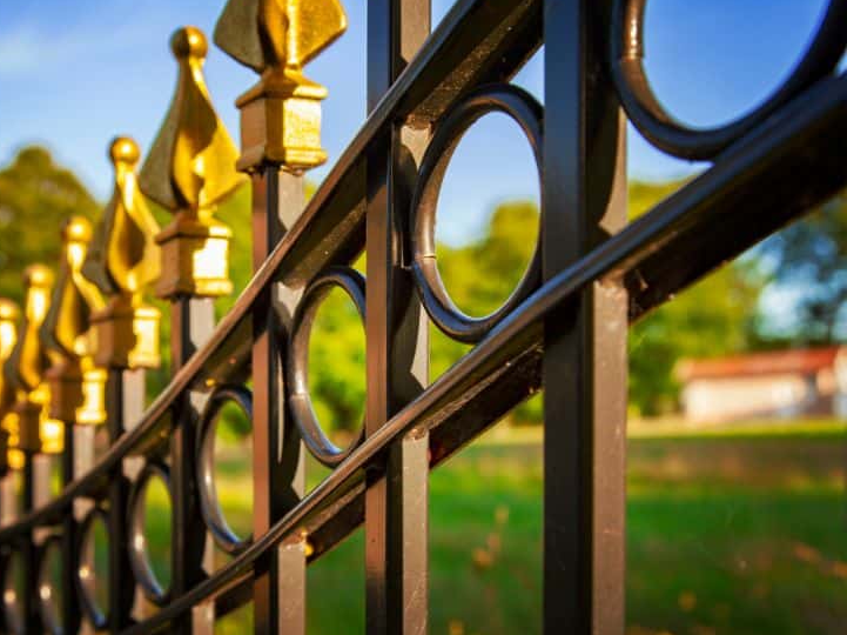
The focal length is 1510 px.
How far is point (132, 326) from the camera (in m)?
1.057
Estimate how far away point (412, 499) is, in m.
0.724
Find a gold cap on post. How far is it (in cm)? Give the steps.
Location: (190, 179)
Opposite edges: (188, 26), (193, 294)
Apparent size = √((193 - 188)² + (294 - 26)²) = 268 px
Physical size ≈ 16.8 cm
Distance = focal length · physical size / apparent size = 1510 · 16.8 / 268 = 94.7 cm
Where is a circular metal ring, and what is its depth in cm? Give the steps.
Location: (431, 200)
Opposite edges: (448, 334), (485, 87)
Apparent size = √((485 - 448)² + (334 - 87)²) = 250 px
Physical size ≈ 11.4 cm
Distance = focal length · physical size / apparent size = 1510 · 11.4 / 250 = 68.9 cm
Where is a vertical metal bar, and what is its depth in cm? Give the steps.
Location: (118, 492)
Opposite edges: (118, 628), (125, 369)
Apparent size = √((125 - 118)² + (628 - 369)²) = 259 px
Physical size ≈ 18.2 cm
Distance = focal length · physical size / apparent size = 1510 · 18.2 / 259 = 106.1 cm
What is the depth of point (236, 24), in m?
0.846
